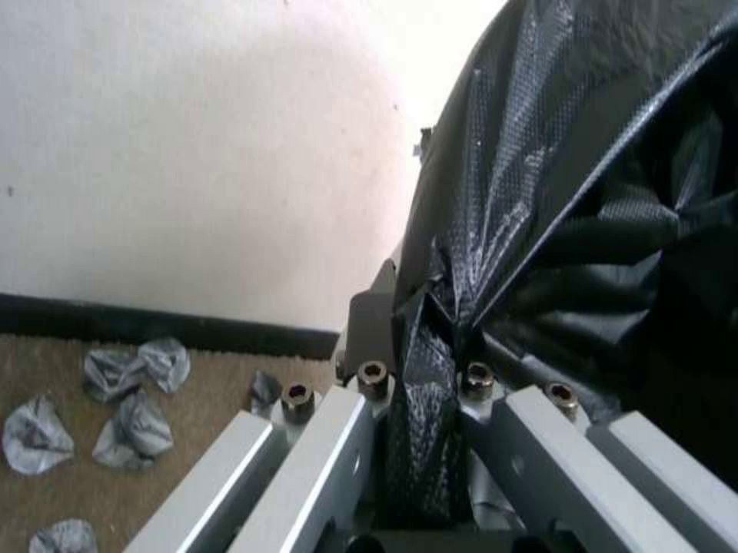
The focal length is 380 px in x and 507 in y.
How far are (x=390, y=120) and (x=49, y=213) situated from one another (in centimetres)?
31.1

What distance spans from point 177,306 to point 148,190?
150 millimetres

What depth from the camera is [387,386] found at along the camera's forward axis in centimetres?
10.2

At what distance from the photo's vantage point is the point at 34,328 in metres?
0.408

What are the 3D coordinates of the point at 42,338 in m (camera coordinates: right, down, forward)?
(-0.368, 0.048, 0.418)

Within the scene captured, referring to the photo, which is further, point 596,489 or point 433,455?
point 433,455

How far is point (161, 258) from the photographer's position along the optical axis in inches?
15.70

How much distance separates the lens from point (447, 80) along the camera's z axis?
1.113 ft

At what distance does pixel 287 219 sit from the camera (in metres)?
0.405

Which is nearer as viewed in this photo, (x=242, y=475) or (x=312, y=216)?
(x=242, y=475)

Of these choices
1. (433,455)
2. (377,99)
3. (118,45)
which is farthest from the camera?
(377,99)

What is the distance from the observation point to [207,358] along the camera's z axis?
0.514 meters

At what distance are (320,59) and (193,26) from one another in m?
0.092

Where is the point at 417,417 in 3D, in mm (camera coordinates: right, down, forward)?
(11, 25, 93)

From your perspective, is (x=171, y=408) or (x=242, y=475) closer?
(x=242, y=475)

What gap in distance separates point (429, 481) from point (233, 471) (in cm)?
4.6

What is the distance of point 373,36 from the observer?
297 mm

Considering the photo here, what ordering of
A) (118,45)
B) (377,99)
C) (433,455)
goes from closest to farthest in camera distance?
(433,455) → (118,45) → (377,99)

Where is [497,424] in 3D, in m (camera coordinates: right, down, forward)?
(0.030, 0.026, 0.090)

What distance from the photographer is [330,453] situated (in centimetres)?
7.7

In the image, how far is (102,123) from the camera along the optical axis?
28.8 cm

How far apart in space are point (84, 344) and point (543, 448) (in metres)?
0.521

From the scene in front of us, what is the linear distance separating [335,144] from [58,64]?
8.14 inches
